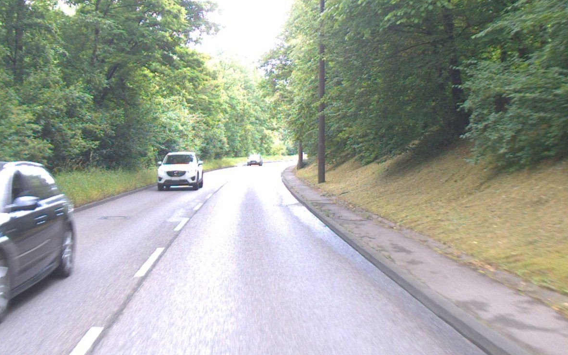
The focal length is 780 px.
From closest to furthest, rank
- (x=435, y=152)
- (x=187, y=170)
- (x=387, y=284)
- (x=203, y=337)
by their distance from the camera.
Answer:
(x=203, y=337) < (x=387, y=284) < (x=435, y=152) < (x=187, y=170)

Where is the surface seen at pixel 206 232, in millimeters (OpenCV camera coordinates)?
(-1614, 1071, 16087)

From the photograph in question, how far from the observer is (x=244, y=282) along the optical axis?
9.64 metres

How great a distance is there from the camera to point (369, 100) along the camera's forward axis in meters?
30.3

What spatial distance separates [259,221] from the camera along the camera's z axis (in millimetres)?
18450

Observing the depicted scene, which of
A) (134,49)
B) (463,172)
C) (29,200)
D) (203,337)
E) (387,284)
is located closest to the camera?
(203,337)

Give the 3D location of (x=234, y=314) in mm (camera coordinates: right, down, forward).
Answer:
(-492, 1289, 7739)

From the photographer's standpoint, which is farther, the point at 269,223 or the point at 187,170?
the point at 187,170

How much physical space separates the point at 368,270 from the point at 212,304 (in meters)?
3.19

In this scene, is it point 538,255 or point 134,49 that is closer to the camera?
point 538,255

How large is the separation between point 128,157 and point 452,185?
23.7m

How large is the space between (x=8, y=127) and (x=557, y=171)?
12.1m

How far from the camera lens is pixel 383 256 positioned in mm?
11455

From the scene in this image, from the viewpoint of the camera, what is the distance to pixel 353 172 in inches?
1386

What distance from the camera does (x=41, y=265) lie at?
8.42 m

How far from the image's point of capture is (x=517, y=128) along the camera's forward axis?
15869 millimetres

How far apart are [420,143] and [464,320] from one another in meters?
24.9

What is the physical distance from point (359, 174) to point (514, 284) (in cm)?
2442

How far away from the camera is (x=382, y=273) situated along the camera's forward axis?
34.7ft

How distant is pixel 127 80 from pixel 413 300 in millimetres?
34060

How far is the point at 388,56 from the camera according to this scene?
86.1 feet

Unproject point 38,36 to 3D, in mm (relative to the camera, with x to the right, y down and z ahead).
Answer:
(-9143, -4988, 28628)
